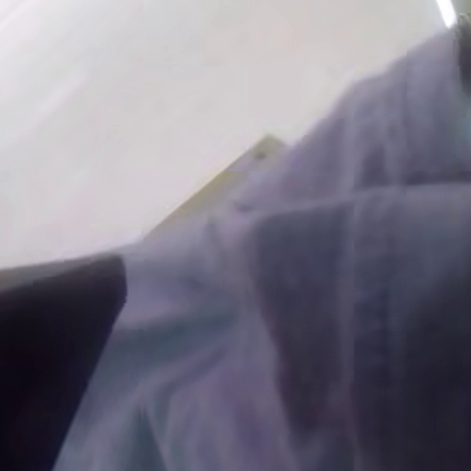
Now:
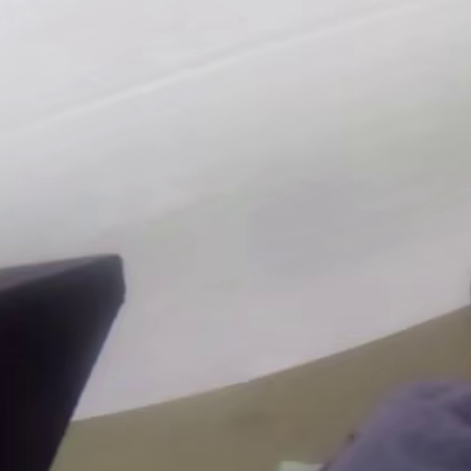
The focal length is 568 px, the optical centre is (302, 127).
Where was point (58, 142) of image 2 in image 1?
out of view
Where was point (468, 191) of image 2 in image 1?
[162, 116]
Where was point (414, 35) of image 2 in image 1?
[45, 8]
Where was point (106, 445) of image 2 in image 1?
out of view
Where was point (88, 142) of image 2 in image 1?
out of view
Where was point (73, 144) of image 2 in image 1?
out of view
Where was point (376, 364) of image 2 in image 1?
hidden
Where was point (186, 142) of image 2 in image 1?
out of view
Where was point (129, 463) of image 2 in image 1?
out of view
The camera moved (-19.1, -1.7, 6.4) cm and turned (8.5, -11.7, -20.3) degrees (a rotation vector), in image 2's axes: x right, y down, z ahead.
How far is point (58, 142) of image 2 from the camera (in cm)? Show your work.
Match in image 1: out of view, so can't triangulate
Estimated depth ≈ 44.3 cm
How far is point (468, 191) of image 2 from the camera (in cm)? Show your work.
Match in image 1: (162, 116)
Lens distortion: too large to triangulate
Estimated depth ≈ 53.1 cm
